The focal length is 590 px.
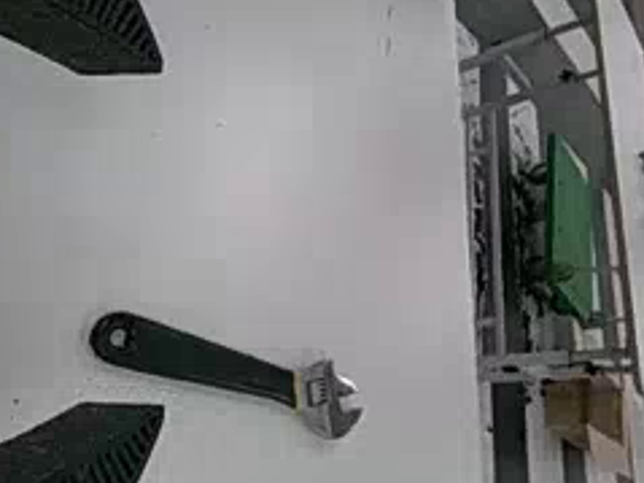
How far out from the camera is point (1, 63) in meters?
0.276

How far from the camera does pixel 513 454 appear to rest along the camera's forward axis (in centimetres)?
227.0

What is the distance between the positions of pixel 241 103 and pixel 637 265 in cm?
116.7

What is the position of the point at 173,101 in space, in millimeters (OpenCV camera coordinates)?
(-85, -81, 346)

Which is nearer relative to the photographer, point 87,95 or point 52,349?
point 52,349

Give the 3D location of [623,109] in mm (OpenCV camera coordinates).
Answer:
(775, -340, 1430)

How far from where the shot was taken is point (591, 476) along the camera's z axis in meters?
2.851

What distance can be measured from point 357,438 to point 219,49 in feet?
0.914

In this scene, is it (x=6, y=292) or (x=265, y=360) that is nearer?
(x=6, y=292)

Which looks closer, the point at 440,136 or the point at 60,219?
the point at 60,219

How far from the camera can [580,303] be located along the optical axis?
101.37 inches

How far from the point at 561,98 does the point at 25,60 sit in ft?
12.605

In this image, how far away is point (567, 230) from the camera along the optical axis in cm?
264.0

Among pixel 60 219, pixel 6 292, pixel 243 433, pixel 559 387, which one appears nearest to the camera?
pixel 6 292

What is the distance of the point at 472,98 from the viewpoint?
2.606m

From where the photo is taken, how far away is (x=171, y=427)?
30.6 centimetres

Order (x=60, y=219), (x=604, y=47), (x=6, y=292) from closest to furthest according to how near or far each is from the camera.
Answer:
1. (x=6, y=292)
2. (x=60, y=219)
3. (x=604, y=47)

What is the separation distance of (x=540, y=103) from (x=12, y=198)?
3447mm

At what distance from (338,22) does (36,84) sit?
27.3 centimetres

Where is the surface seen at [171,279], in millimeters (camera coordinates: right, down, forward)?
(-80, 20, 323)

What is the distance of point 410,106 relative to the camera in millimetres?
553

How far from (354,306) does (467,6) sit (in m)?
2.947

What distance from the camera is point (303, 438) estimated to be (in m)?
0.374
